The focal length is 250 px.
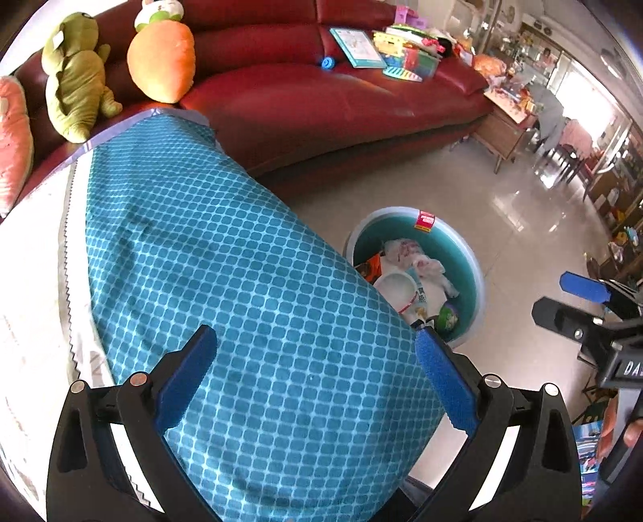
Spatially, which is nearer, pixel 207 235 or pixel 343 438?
pixel 343 438

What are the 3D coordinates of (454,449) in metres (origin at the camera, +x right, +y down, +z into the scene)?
(0.441, 0.592, 0.512)

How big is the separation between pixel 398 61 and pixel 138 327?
4.585 ft

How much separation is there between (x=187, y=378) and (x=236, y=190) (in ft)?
0.758

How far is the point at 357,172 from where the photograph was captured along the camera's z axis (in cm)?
82.9

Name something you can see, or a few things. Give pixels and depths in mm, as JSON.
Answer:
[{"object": "blue checked tablecloth", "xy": [240, 289], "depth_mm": 207}]

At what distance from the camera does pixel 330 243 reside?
82.5cm

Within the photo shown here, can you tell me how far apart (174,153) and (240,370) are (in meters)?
0.308

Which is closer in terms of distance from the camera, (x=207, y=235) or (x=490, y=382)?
(x=490, y=382)

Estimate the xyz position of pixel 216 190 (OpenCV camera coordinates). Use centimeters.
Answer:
(-11.4, -8.2, 26.3)

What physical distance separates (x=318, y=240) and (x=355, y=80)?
2.496 ft

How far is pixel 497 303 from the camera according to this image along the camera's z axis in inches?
31.16

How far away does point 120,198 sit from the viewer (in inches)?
9.35

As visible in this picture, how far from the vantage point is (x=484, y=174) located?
4.210ft

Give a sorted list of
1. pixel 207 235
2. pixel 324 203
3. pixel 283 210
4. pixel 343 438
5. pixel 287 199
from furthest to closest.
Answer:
1. pixel 324 203
2. pixel 287 199
3. pixel 283 210
4. pixel 207 235
5. pixel 343 438

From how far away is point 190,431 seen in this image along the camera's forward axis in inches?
5.52

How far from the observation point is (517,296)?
820 millimetres

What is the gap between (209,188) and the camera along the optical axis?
0.263m
